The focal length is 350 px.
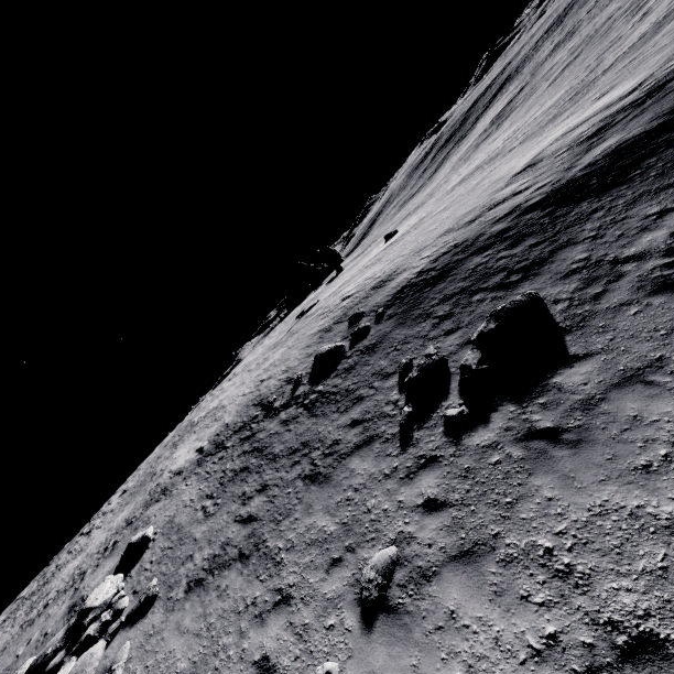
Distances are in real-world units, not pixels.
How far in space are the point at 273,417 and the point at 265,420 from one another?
63 centimetres

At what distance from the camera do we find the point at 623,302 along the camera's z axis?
24.5 ft

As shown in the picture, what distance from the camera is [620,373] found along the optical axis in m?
6.39

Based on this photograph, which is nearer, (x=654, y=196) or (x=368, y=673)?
(x=368, y=673)

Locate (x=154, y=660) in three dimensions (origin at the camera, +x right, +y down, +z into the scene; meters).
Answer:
(-4.24, 7.50, 8.26)

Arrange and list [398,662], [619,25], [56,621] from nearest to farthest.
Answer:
[398,662], [56,621], [619,25]

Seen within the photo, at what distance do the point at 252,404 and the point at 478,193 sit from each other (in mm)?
17991

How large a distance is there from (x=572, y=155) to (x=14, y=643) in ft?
103

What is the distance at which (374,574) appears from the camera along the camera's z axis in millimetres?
6422

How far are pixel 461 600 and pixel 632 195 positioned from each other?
37.2 ft

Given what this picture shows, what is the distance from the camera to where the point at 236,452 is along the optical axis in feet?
49.3

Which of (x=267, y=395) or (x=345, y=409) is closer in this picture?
(x=345, y=409)

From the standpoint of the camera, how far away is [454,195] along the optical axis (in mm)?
27755

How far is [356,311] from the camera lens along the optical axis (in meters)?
18.5

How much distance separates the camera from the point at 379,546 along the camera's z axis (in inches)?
272

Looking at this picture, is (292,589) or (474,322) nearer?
(292,589)

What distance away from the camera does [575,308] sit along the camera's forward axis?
829 cm

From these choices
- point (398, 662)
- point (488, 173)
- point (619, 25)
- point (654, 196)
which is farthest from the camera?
point (619, 25)

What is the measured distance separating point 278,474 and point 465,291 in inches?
351

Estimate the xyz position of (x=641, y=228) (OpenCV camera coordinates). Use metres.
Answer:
(7.56, -2.70, 8.73)

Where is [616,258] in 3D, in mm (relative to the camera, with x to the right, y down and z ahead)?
(6790, -1922, 8564)

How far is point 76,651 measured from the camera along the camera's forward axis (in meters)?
9.88

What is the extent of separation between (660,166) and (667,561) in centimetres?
1090
